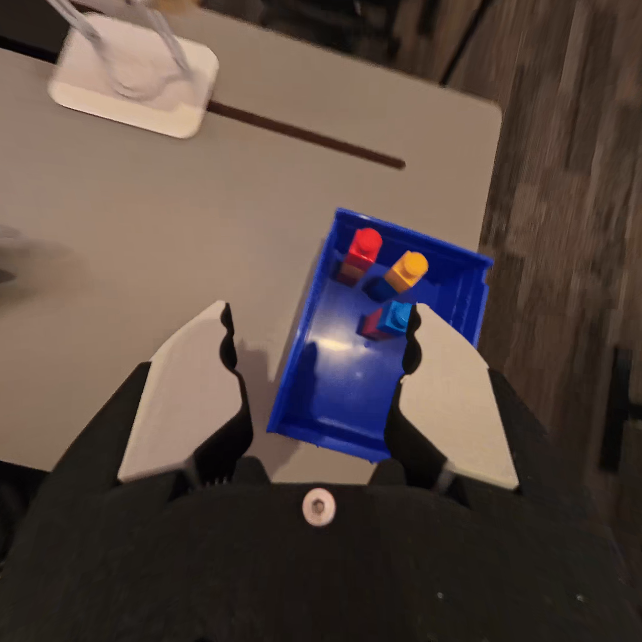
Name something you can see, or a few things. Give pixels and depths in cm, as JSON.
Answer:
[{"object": "blue bin", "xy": [347, 392], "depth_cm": 41.0}, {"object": "red-topped tower", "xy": [363, 248], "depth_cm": 30.1}, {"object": "blue-topped tower", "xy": [394, 318], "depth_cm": 29.8}, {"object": "orange-topped tower", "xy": [408, 271], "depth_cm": 30.2}]

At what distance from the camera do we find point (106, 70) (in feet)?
1.390

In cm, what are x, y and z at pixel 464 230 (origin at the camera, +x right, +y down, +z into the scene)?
(24.5, -15.3, 45.8)

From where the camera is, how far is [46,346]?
380mm

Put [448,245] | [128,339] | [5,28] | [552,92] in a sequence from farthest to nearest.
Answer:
[552,92]
[5,28]
[128,339]
[448,245]

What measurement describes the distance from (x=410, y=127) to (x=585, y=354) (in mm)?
1416

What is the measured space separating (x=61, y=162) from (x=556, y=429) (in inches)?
70.79

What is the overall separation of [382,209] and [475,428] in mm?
441

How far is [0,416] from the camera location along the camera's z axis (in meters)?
0.365

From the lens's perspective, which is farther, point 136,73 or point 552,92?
point 552,92

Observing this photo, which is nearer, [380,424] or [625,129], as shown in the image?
[380,424]

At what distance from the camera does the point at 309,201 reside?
43.9 cm

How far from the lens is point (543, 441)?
65 mm

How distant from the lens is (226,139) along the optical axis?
17.21 inches

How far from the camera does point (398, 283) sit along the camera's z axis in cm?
33.3

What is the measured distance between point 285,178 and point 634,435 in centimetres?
184.2

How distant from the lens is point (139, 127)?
42.6 centimetres

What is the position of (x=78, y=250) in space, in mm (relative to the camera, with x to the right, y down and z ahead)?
(-359, -104, 399)
